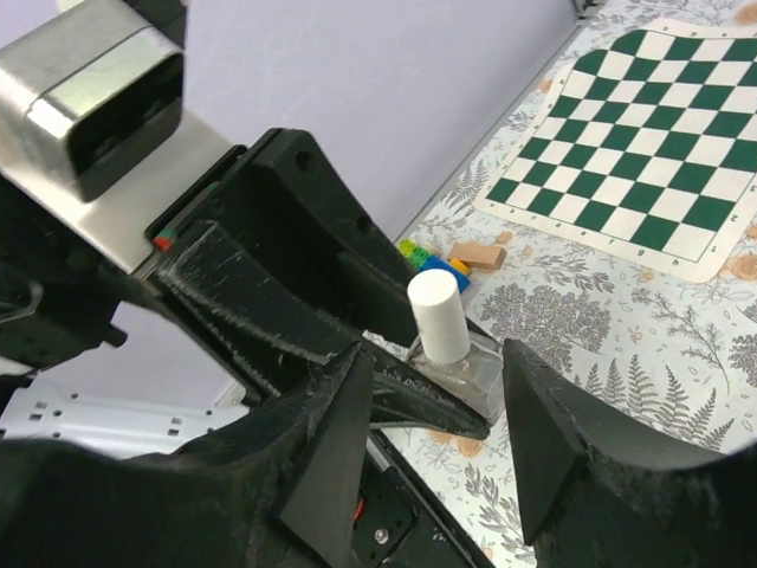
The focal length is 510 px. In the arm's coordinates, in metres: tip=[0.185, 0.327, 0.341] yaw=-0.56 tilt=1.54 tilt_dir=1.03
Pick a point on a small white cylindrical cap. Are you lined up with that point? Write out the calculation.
Small white cylindrical cap: pixel (432, 290)
Spot straight below the gripper: (686, 550)
Error right in the picture ≈ 0.002 m
Error up in the picture ≈ 0.018 m
Picture right, in the arm's axes = (cos(yaw), sin(yaw)) = (cos(-0.56), sin(-0.56)) = (0.847, -0.531)
Picture up, in the arm's axes = (-sin(yaw), cos(yaw)) = (0.531, 0.847)
Move = error right × picture right + error up × picture up = 0.002 × (0.847, -0.531) + 0.018 × (0.531, 0.847) = (0.011, 0.014) m
Goal = tip + move = (0.185, 0.327) + (0.011, 0.014) = (0.196, 0.341) m
Length of the move = √(0.011² + 0.014²) = 0.018 m
Lined up (within 0.02 m)? 0.018 < 0.02, so yes
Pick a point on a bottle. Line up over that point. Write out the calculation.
Bottle: pixel (457, 355)
Spot straight below the gripper: (686, 550)
Error right in the picture ≈ -0.005 m
Error up in the picture ≈ 0.010 m
Picture right, in the arm's axes = (cos(yaw), sin(yaw)) = (cos(-0.56), sin(-0.56)) = (0.847, -0.531)
Picture up, in the arm's axes = (-sin(yaw), cos(yaw)) = (0.531, 0.847)
Move = error right × picture right + error up × picture up = -0.005 × (0.847, -0.531) + 0.010 × (0.531, 0.847) = (0.001, 0.011) m
Goal = tip + move = (0.185, 0.327) + (0.001, 0.011) = (0.186, 0.338) m
Length of the move = √(0.001² + 0.011²) = 0.011 m
Already lined up (within 0.02 m)? 0.011 < 0.02, so yes
